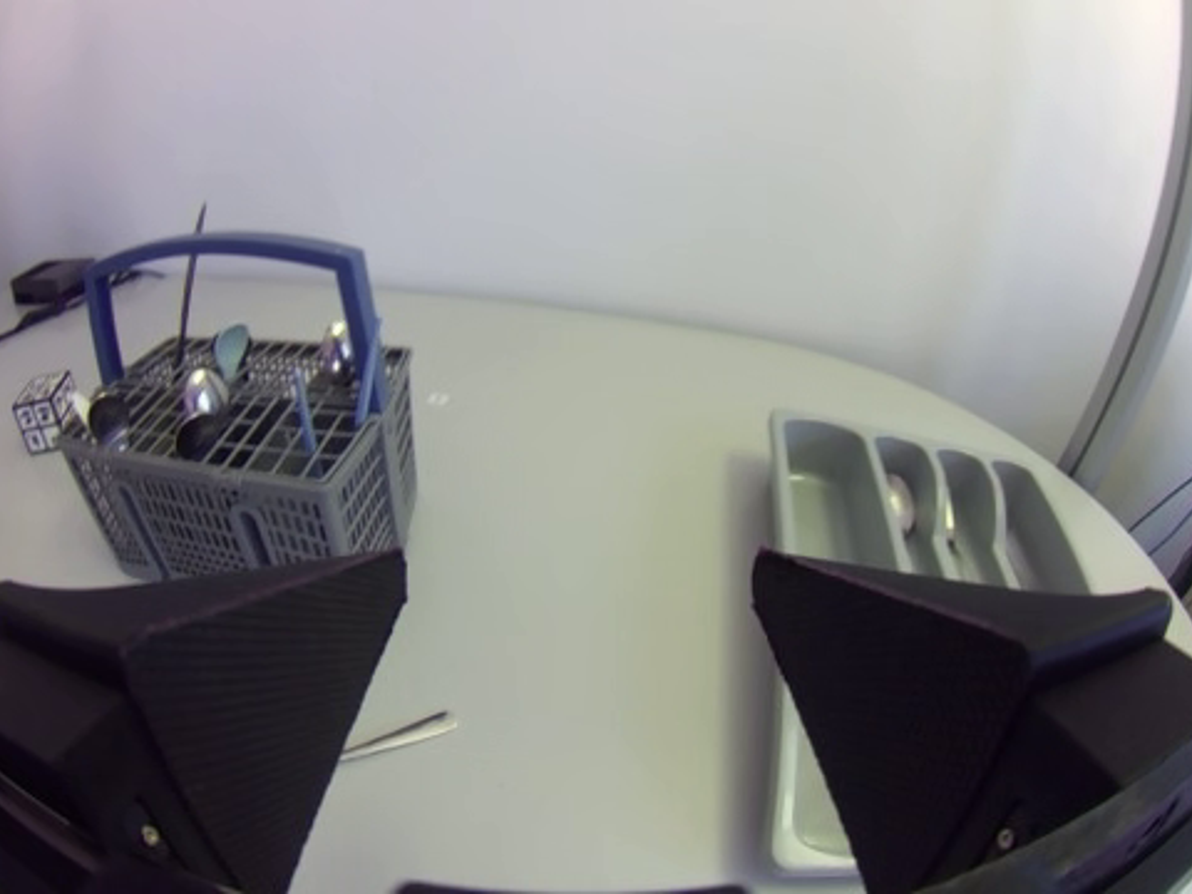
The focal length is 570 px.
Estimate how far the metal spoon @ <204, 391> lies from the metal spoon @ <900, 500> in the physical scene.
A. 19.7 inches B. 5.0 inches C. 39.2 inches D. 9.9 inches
A
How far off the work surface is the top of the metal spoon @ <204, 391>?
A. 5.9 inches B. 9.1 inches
A
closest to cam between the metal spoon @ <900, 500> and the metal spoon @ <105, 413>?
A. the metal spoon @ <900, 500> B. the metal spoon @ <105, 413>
B
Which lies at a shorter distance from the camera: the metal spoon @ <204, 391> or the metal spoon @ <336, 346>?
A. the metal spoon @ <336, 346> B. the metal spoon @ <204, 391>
B
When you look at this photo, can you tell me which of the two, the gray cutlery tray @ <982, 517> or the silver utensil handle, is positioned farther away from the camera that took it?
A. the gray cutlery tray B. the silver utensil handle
A
